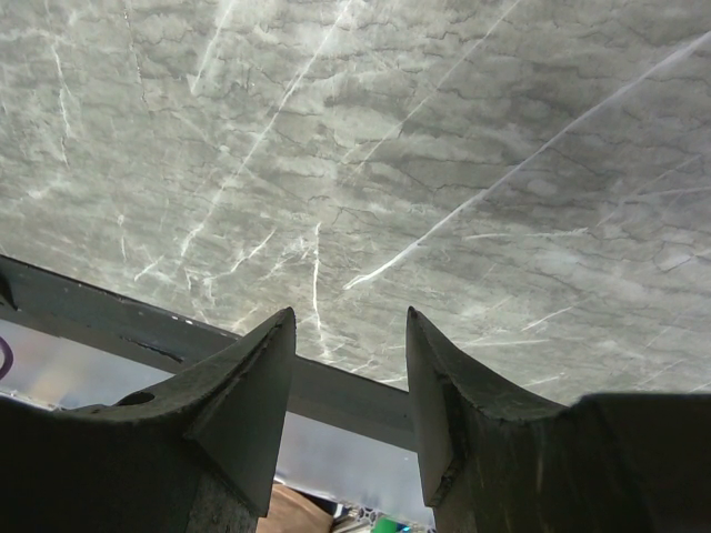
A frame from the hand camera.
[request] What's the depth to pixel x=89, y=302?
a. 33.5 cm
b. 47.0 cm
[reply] a
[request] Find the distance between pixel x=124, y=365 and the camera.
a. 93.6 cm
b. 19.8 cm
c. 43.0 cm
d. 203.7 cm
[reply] c
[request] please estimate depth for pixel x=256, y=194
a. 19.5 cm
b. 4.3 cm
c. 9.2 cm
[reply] a
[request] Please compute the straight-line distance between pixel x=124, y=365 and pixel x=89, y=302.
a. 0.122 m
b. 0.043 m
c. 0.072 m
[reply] a
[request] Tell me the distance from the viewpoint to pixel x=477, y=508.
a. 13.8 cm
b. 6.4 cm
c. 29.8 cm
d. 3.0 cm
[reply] b
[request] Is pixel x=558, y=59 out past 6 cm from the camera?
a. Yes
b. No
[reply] a
